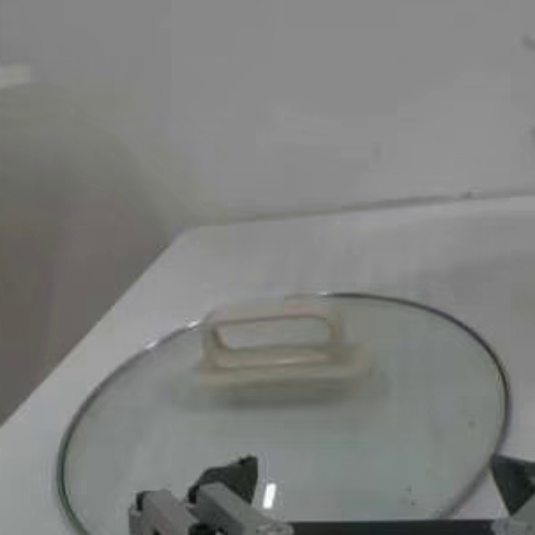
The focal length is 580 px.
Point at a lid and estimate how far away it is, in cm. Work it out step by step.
Location: (346, 384)
Edges: (60, 456), (505, 383)
Size in pixels = sqrt((505 - 60)^2 + (456 - 383)^2) = 451 px
Actual size ≈ 28.0 cm
Depth = focal length * actual size / size in pixels = 580 * 28.0 / 451 = 36.0 cm
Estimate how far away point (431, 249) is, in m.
0.574
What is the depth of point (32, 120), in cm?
69.1
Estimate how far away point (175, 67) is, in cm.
64.6
